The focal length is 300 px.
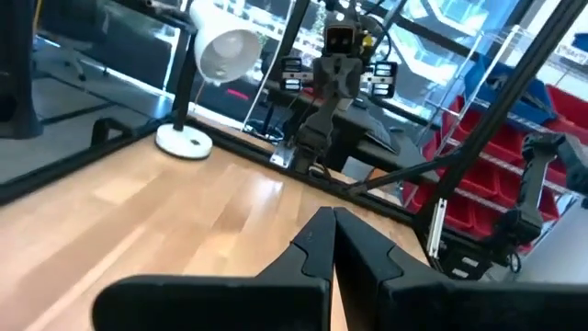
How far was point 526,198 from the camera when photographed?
0.792 metres

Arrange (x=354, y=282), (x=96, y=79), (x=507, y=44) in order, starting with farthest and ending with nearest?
(x=96, y=79), (x=507, y=44), (x=354, y=282)

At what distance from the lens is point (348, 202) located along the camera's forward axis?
79.8 centimetres

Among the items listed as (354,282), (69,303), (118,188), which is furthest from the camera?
(118,188)

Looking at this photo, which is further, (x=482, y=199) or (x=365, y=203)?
(x=482, y=199)

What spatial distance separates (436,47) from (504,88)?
2.983 meters

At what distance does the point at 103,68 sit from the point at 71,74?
422mm

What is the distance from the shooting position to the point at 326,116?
0.742 meters

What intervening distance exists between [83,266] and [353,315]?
1.294 feet

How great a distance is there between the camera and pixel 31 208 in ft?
1.293

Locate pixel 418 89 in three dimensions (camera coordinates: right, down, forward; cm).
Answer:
(138.5, -89.6, 336.3)

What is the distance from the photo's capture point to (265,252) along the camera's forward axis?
49.9 centimetres

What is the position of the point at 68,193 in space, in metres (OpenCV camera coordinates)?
(-0.342, 0.037, 0.442)

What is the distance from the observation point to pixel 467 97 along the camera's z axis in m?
2.350

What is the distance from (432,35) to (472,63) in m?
0.542

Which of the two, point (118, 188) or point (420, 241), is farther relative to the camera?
point (420, 241)

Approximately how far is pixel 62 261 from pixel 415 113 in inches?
138.74

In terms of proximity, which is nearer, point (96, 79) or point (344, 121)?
point (344, 121)

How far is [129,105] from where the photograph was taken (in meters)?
2.971

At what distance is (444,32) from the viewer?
319.4cm

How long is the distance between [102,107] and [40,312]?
2966mm

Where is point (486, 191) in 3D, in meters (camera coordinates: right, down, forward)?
(1.569, 0.190, 2.438)

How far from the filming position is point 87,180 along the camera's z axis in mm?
481
